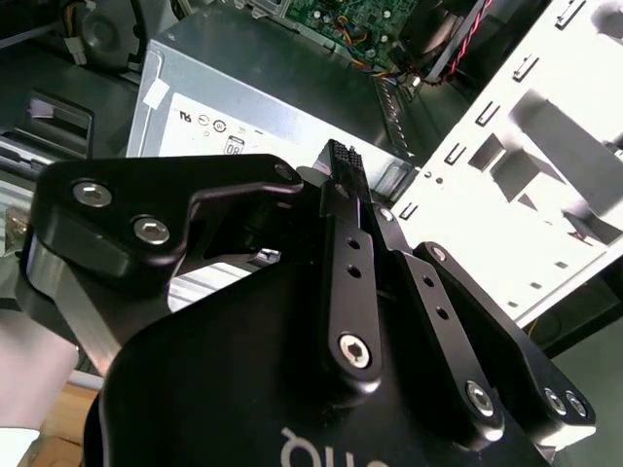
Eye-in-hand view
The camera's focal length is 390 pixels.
camera depth of pixel x=203, y=107: 18.8 centimeters
sensor-to-pixel x=411, y=185 distance: 19.3 centimeters
pixel x=116, y=43 z-depth: 31.3 centimeters
distance pixel x=471, y=143 to pixel x=167, y=330: 16.0 centimeters
viewer distance to pixel x=167, y=330: 6.4 centimeters
pixel x=384, y=93 / pixel x=116, y=43 distance: 22.2 centimeters
farther item, pixel x=471, y=143 vs pixel x=384, y=93: pixel x=384, y=93
